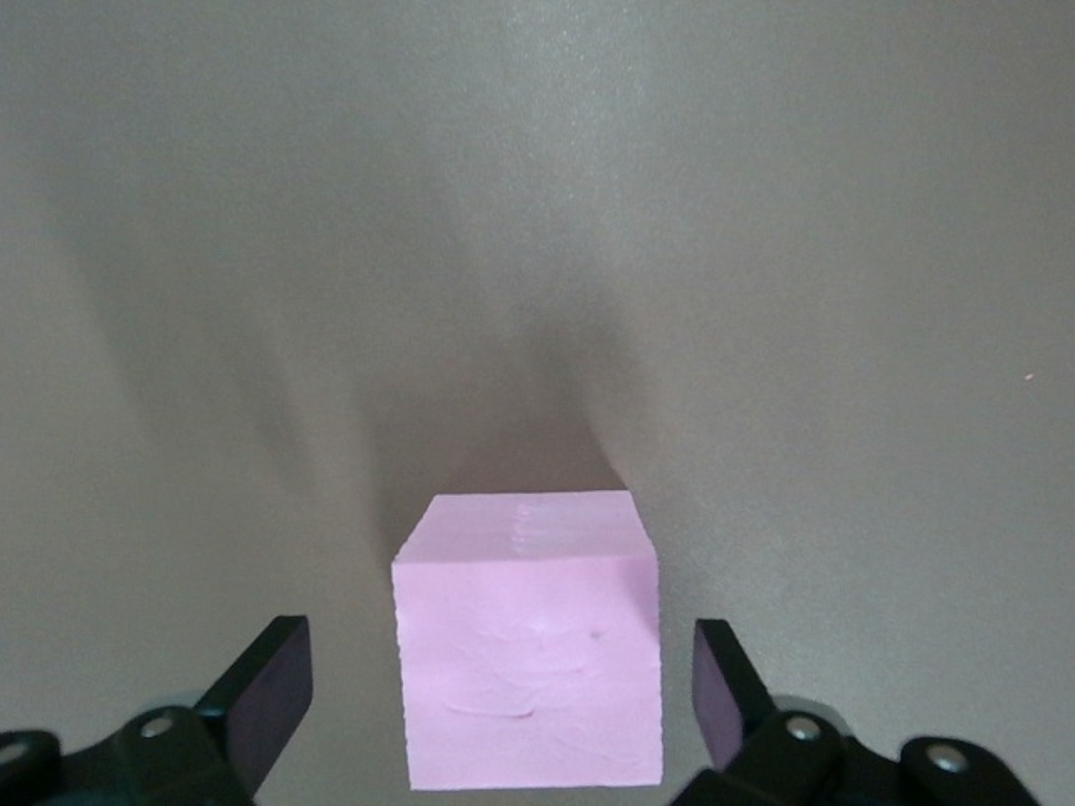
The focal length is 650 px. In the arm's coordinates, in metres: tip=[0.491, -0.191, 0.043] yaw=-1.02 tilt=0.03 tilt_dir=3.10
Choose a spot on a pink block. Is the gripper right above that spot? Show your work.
Pink block: pixel (528, 638)
Where the gripper would land: (502, 656)
Error right in the picture ≈ 0.007 m
Error up in the picture ≈ 0.010 m
Picture right, in the arm's axes = (cos(yaw), sin(yaw)) = (cos(-1.02), sin(-1.02)) = (0.523, -0.852)
Picture up, in the arm's axes = (-sin(yaw), cos(yaw)) = (0.852, 0.523)
Move = error right · picture right + error up · picture up = 0.007 · (0.523, -0.852) + 0.010 · (0.852, 0.523) = (0.012, -0.001) m
Goal = tip + move = (0.491, -0.191) + (0.012, -0.001) = (0.503, -0.192) m
Distance to move = √(0.012² + (-0.001)²) = 0.012 m
Lined up (within 0.02 m)? 0.012 < 0.02, so yes
